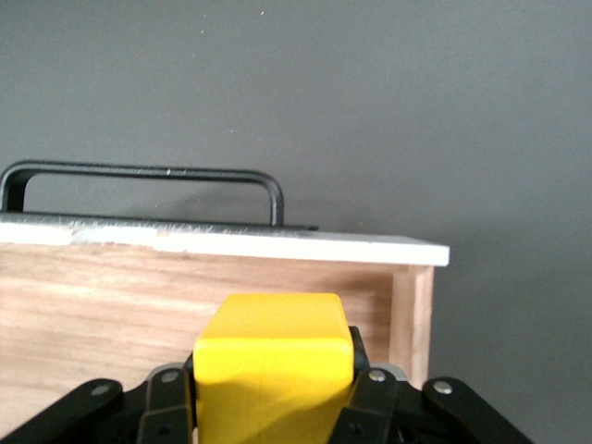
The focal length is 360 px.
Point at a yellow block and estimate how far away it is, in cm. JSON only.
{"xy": [274, 353], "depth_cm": 10.5}
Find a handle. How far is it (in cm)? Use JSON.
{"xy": [15, 178], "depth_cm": 20.1}
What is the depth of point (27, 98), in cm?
34.4
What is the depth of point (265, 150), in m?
0.345
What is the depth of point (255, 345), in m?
0.106
